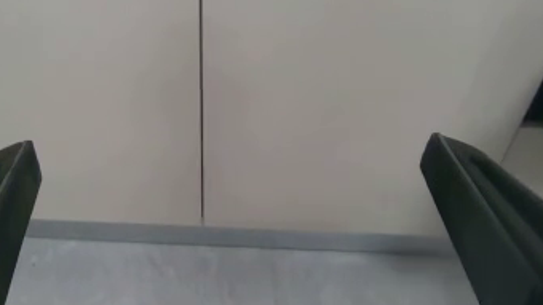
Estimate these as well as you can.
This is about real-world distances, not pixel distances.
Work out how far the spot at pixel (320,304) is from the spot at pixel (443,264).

24.3 cm.

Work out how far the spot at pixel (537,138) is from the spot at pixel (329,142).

27.6 cm.

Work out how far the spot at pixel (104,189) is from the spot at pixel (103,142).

9.5 cm.

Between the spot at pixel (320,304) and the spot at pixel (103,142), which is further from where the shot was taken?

The spot at pixel (320,304).

